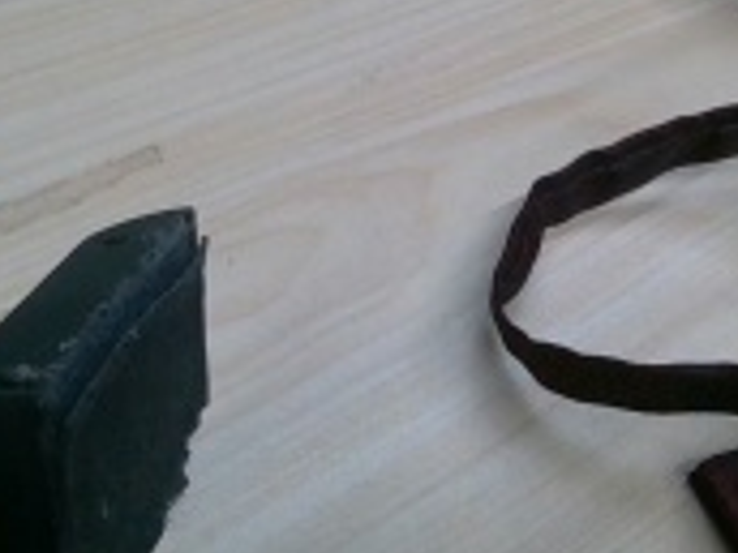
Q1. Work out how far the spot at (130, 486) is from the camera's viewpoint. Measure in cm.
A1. 8.4 centimeters

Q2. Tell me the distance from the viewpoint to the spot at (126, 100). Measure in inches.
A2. 8.8 inches

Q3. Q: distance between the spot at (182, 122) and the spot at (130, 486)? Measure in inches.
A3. 5.9 inches

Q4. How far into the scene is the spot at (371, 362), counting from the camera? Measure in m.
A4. 0.186 meters

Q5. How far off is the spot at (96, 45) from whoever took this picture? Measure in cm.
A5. 23.4 centimeters

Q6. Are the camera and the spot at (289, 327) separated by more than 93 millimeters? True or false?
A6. true

